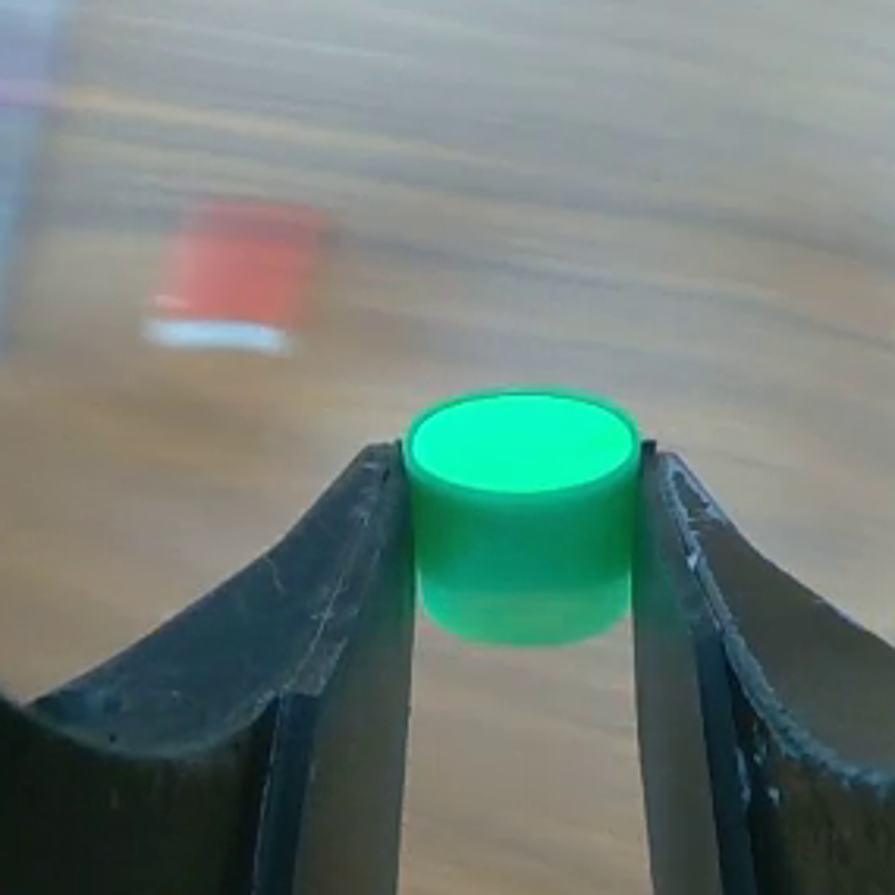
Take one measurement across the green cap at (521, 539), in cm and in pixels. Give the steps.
Real size: about 2.8 cm
Opposite edges: (521, 390), (521, 642)
Apparent size = 642 - 390 = 252 px
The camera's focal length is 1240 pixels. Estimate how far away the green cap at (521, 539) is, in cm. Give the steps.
Depth = focal length * real size / apparent size = 1240 * 2.8 / 252 = 13.8 cm
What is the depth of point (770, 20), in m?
0.297
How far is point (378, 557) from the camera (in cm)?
10.7
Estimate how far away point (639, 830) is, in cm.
33.6
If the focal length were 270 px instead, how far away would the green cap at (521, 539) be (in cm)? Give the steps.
Depth = focal length * real size / apparent size = 270 * 2.8 / 252 = 3.0 cm
